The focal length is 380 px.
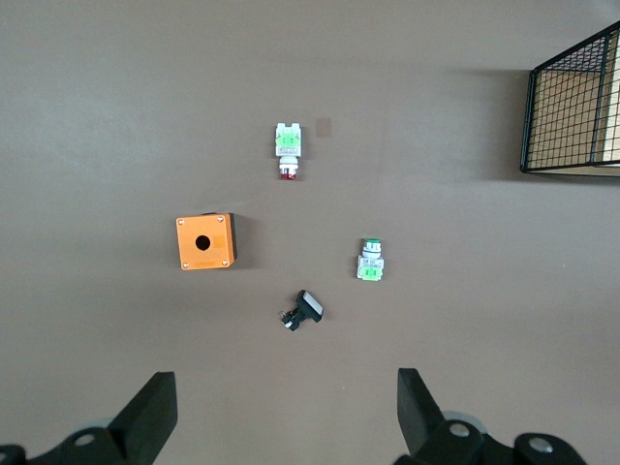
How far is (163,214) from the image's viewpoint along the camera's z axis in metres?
0.600

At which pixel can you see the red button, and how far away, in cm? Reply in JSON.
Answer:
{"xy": [289, 149], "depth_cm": 56.6}

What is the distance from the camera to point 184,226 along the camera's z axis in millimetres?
546

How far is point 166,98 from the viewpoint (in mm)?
577

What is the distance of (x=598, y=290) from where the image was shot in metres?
0.622

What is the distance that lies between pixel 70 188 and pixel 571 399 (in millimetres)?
911

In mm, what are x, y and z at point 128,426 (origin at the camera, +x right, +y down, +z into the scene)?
(-57, 58, 114)

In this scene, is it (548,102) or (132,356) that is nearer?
(548,102)

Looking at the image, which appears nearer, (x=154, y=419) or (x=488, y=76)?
(x=154, y=419)

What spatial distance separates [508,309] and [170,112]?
632mm

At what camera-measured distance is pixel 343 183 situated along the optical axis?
1.955 ft

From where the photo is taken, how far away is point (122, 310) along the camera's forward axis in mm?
619

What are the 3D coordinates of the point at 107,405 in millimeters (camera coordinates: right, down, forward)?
(-355, 291, 640)

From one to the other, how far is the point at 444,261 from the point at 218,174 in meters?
0.390

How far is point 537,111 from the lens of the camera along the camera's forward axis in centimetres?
57.5

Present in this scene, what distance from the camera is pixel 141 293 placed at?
61.6 centimetres

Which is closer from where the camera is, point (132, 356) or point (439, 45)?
point (439, 45)

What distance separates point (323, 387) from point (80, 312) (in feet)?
1.393
